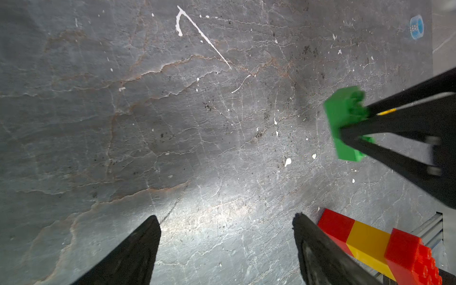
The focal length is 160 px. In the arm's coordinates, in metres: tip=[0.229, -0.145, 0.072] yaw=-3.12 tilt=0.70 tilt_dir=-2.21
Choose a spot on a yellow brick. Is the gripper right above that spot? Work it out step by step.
Yellow brick: pixel (368, 239)
Spot straight below the gripper: (198, 197)
Offset right in the image ≈ 0.183 m
Offset up in the image ≈ -0.056 m
Image right, in the arm's axes = (cos(yaw), sin(yaw)) = (cos(-3.12), sin(-3.12)) = (-1.000, -0.022)
Image up, in the arm's axes = (-sin(yaw), cos(yaw)) = (0.022, -1.000)
Move = offset right × image right + offset up × image up = 0.183 × (-1.000, -0.022) + (-0.056) × (0.022, -1.000) = (-0.184, 0.052) m
New position = tip + move = (0.229, -0.145) + (-0.184, 0.052) = (0.045, -0.093) m
Distance to move = √((-0.184)² + 0.052²) = 0.191 m
Lined up (within 0.02 m)? 0.191 ≥ 0.02, so no
